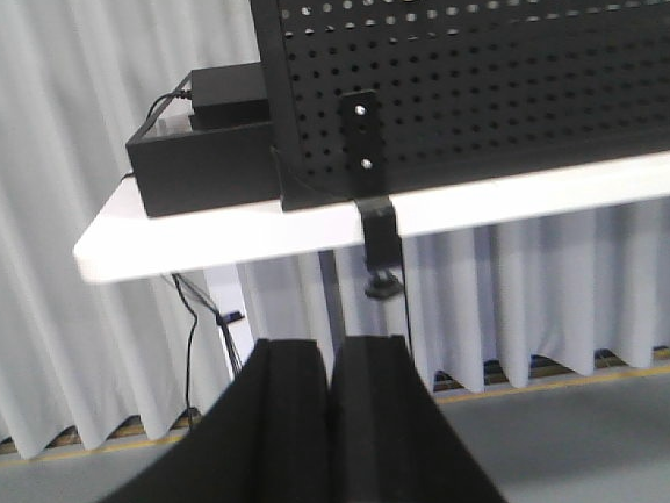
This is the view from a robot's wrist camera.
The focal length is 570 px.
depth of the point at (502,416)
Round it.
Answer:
I'd say 141 centimeters.
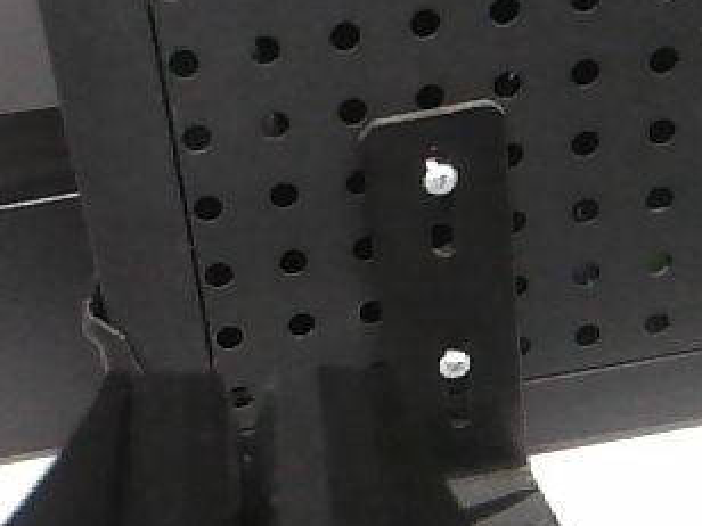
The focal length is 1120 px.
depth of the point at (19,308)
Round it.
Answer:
I'd say 27 centimeters.
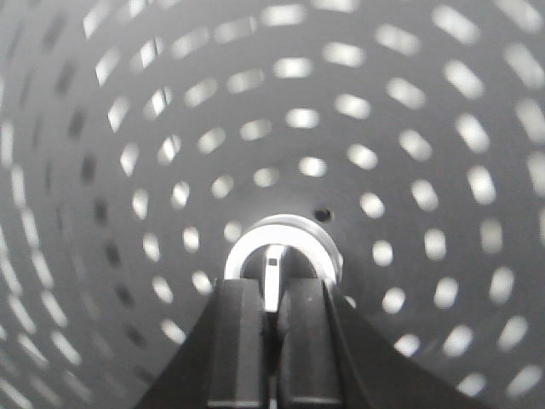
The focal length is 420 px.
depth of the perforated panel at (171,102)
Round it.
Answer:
I'd say 14 centimeters.
